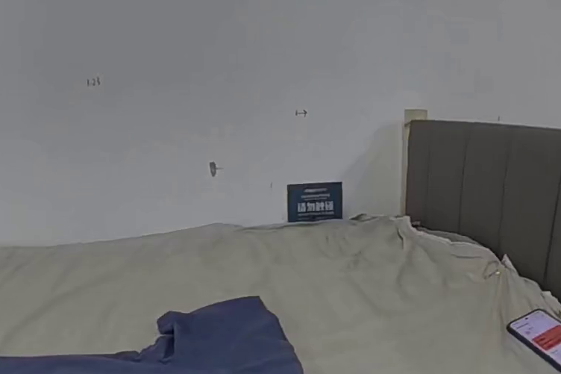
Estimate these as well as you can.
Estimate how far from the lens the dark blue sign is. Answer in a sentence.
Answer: I'd say 1300 millimetres.
